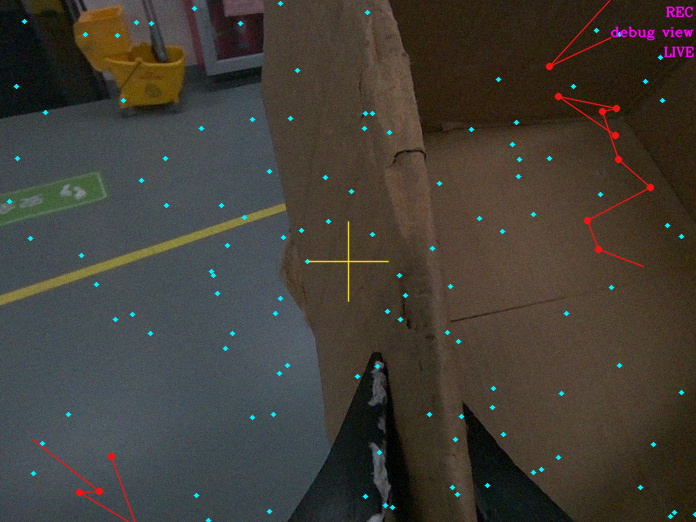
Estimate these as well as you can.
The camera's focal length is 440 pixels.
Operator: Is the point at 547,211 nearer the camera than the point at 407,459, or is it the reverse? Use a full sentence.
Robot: Of the two, the point at 547,211 and the point at 407,459, the one nearest the camera is the point at 407,459.
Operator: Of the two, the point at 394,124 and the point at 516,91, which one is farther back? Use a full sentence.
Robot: Of the point at 394,124 and the point at 516,91, the one farther from the camera is the point at 516,91.
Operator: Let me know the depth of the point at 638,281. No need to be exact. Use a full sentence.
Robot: The point at 638,281 lies at roughly 30 cm from the camera.
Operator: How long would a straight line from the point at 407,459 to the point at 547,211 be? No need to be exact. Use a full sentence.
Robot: Measured point to point, the point at 407,459 and the point at 547,211 are 28 cm apart.
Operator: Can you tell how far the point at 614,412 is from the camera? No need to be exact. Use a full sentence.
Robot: The distance from the camera to the point at 614,412 is 26 cm.
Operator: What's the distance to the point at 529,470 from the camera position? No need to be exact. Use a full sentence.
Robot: The point at 529,470 lies at roughly 24 cm from the camera.
